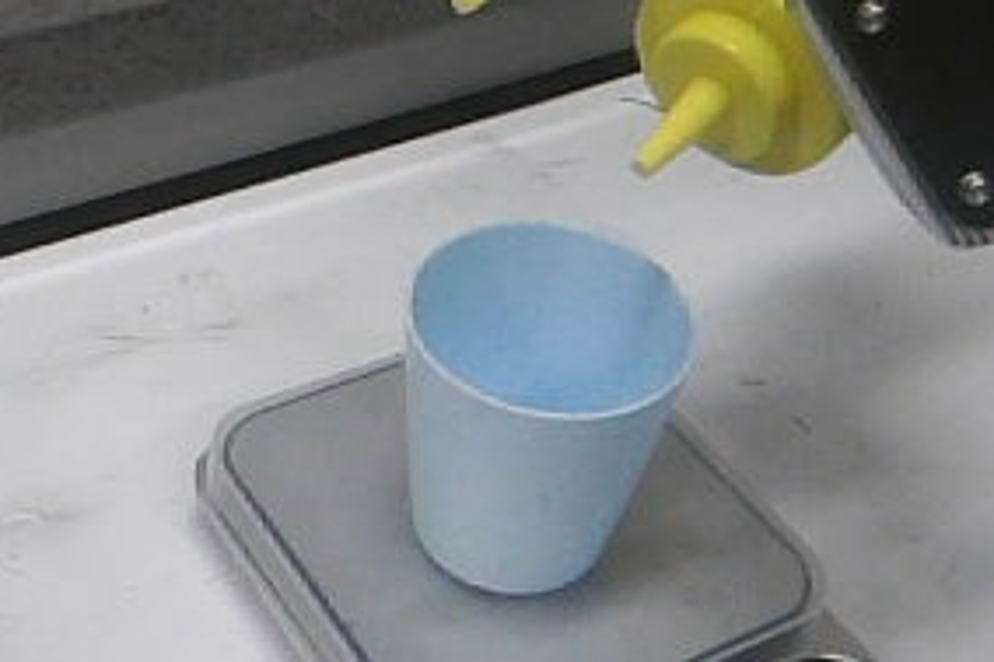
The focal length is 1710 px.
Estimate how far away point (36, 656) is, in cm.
49.9
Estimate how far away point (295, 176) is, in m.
0.67
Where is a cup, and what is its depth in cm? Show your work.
Location: (544, 359)
Edge pixels: (549, 225), (549, 590)
Size in the image = 590 - 225 = 365 px
Physical size ≈ 9.9 cm
Depth = focal length × physical size / size in the image = 1710 × 9.9 / 365 = 46.4 cm
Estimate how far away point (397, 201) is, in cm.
66.3
